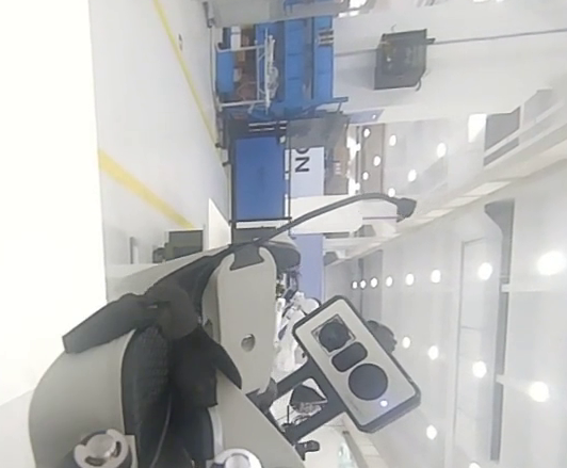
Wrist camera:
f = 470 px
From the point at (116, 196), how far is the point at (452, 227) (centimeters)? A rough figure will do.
They're about 521 centimeters apart.
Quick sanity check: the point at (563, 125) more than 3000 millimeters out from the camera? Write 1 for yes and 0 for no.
1
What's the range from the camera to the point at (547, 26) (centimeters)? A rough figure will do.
Maybe 565 centimeters.
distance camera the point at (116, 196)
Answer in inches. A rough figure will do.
Maybe 105 inches.
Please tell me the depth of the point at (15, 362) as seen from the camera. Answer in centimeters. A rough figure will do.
Somewhere near 37 centimeters.
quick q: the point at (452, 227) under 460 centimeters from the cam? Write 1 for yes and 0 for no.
0
